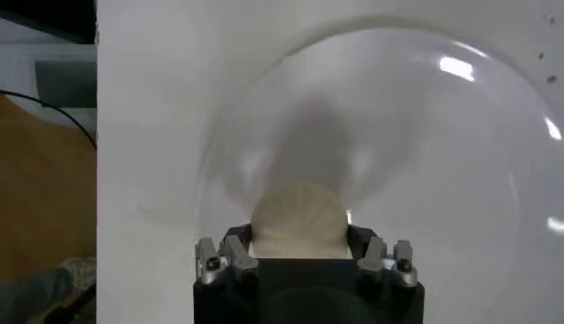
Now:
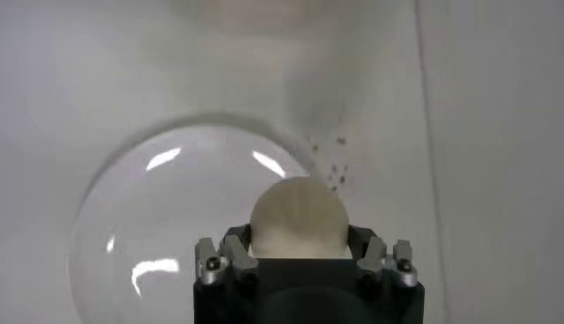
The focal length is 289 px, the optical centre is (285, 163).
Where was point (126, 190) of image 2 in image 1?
[266, 132]
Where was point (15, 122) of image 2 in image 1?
[130, 32]
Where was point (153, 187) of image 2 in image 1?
[302, 132]
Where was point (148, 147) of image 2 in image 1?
[300, 70]
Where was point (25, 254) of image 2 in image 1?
[143, 206]
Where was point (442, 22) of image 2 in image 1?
out of view
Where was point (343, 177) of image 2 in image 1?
out of view
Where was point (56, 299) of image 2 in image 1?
[178, 266]
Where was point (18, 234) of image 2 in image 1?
[135, 179]
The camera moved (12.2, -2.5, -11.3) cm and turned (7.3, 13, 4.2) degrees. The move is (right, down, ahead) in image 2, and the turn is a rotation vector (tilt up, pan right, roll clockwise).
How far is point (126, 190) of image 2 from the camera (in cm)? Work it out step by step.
Match in image 1: (266, 132)
Lens distortion: small
Corrected for the turn = (266, 132) rotated by (-7.3, -13, -4.2) degrees = (197, 173)
Shift in x = 197 - 126 = 71 px
Pixels from centre = 197 - 285 = -88 px
Depth = (focal length * move right - pixels from centre * move ahead) / shift = (289 * 12.2 - (-88) * (-11.3)) / 71 = (3525.8 - 994.4) / 71 = 2531.4 / 71 = 35.7 cm
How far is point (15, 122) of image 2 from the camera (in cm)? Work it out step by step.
Match in image 1: (130, 32)
Lens distortion: small
Corrected for the turn = (130, 32) rotated by (-7.3, -13, -4.2) degrees = (34, 72)
Shift in y = 72 - 122 = -50 px
Pixels from centre = 72 - 163 = -91 px
Depth = (focal length * move down - pixels from centre * move ahead) / shift = (289 * (-2.5) - (-91) * (-11.3)) / (-50) = (-722.5 - 1028.3) / (-50) = -1750.8 / (-50) = 35.0 cm
